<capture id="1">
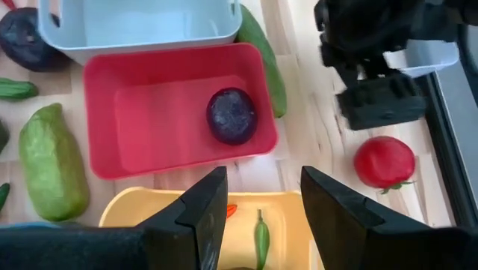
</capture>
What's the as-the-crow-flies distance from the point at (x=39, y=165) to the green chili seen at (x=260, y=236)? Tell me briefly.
Best guess: 245 mm.
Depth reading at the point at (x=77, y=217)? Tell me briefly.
Estimated at 271 mm.
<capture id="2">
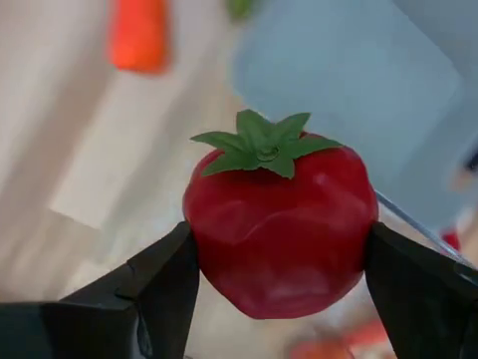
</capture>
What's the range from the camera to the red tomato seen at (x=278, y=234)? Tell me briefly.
Close to 88 mm.
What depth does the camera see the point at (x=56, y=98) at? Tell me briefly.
It's 240 mm away.
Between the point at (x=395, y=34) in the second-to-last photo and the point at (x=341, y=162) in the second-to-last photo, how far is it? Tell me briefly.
Roughly 180 mm in a straight line.
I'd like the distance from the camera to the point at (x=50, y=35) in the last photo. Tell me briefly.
It's 227 mm away.
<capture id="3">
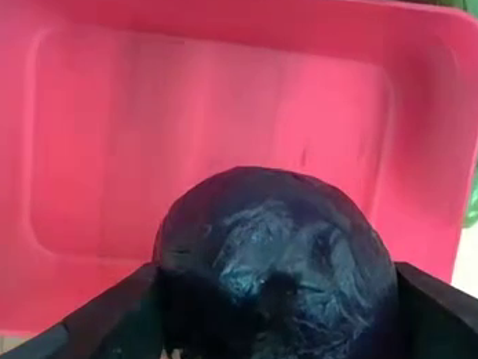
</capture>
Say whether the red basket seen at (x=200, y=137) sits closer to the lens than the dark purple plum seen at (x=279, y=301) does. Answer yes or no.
no
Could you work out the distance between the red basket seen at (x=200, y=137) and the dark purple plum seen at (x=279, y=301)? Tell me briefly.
Close to 140 mm.
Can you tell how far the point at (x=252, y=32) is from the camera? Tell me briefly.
The camera is 189 mm from the point at (x=252, y=32).
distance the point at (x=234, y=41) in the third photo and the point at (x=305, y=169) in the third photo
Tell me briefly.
That's roughly 67 mm.
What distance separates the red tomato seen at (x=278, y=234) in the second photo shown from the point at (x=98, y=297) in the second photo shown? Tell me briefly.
The distance is about 47 mm.
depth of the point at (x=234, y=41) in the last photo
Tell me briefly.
It's roughly 203 mm from the lens.
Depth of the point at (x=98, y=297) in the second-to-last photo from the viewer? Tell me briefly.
Its depth is about 61 mm.
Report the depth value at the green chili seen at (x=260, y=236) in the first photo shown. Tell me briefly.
Maybe 285 mm.
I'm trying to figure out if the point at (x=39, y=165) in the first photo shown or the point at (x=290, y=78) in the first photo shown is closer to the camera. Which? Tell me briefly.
Pretty sure it's the point at (x=39, y=165) in the first photo shown.
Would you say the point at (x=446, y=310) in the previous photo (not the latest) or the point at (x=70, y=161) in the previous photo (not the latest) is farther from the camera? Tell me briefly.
I think the point at (x=70, y=161) in the previous photo (not the latest).
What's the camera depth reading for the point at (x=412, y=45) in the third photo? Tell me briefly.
172 mm, roughly.
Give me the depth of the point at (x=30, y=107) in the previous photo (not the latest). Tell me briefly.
Close to 240 mm.
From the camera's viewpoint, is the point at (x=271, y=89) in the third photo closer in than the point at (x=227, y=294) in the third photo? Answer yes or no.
no
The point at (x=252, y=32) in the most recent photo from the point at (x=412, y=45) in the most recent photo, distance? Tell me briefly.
I'd say 63 mm.
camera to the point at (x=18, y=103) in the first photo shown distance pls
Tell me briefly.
284 mm from the camera.
